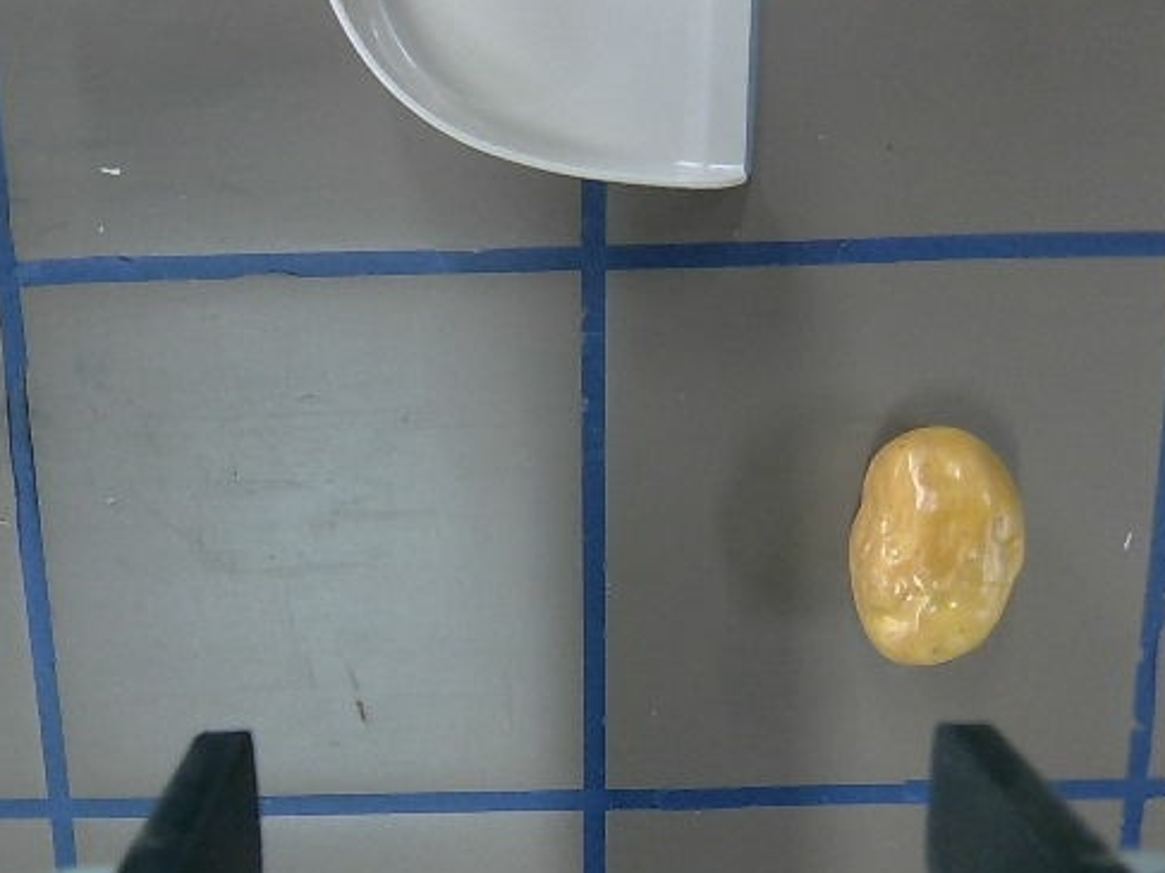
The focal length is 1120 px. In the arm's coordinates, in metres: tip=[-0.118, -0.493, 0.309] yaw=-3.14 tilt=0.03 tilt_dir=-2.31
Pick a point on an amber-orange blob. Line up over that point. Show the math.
Amber-orange blob: at (941, 544)
Spot straight below the gripper: (544, 418)
Gap right in the image ≈ 0.149 m
Gap up in the image ≈ -0.043 m
Image right, in the arm's axes = (cos(yaw), sin(yaw)) = (cos(-3.14), sin(-3.14)) = (-1.000, -0.002)
Image up, in the arm's axes = (-sin(yaw), cos(yaw)) = (0.002, -1.000)
Move = gap right × image right + gap up × image up = 0.149 × (-1.000, -0.002) + (-0.043) × (0.002, -1.000) = (-0.149, 0.043) m
Goal = tip + move = (-0.118, -0.493) + (-0.149, 0.043) = (-0.267, -0.450) m
Distance to move = √((-0.149)² + 0.043²) = 0.155 m
Lined up already (within 0.02 m)? 0.155 ≥ 0.02, so no
